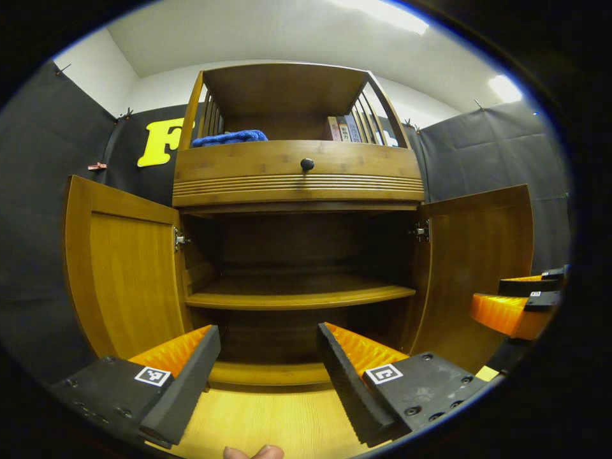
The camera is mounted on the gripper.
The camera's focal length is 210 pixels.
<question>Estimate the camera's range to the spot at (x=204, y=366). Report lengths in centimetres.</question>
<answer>roughly 8.9 centimetres</answer>
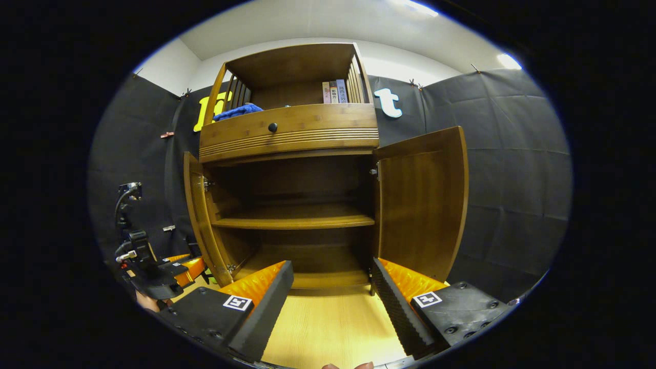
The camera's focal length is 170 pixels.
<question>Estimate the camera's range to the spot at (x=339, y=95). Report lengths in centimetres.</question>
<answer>roughly 63.9 centimetres</answer>
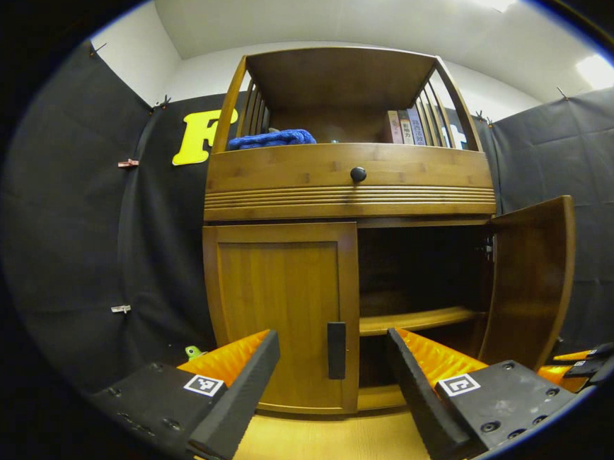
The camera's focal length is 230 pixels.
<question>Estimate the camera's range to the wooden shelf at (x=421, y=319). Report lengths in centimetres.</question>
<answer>roughly 37.1 centimetres</answer>
